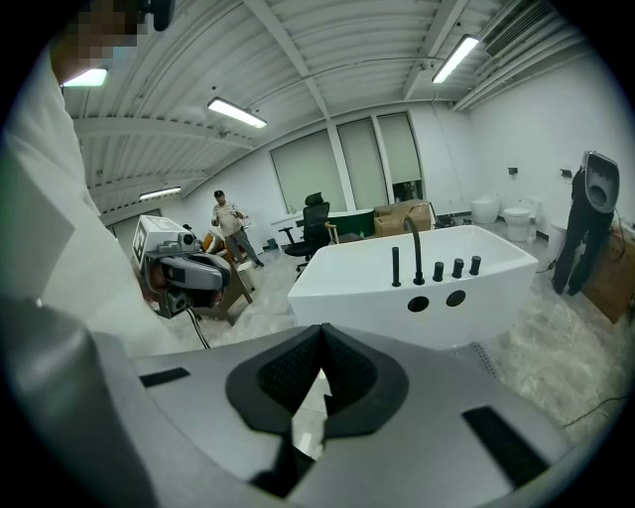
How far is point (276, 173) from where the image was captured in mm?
3562

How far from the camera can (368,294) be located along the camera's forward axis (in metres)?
0.68

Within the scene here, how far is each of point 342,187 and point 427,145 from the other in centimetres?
215.9

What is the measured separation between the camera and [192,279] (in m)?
0.15

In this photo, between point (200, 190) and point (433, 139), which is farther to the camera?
point (200, 190)

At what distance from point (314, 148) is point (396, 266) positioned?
3626 millimetres

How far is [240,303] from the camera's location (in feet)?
6.38

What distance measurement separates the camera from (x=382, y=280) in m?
0.73

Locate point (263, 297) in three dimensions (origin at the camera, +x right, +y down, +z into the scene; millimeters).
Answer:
(-790, 622, 1970)

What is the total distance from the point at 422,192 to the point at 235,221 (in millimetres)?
4155

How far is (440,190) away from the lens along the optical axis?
2.73m

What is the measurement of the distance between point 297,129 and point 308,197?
86.23 inches

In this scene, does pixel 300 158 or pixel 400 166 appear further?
pixel 300 158

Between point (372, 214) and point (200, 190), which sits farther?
point (200, 190)

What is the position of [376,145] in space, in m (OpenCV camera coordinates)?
(1.279, -2.444, 2.890)

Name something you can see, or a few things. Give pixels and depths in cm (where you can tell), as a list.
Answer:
- person (231, 227): 264.1 cm
- tub (357, 290): 71.0 cm
- mat (484, 359)

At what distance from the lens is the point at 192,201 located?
4.26 m

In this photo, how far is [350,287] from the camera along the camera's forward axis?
0.75m
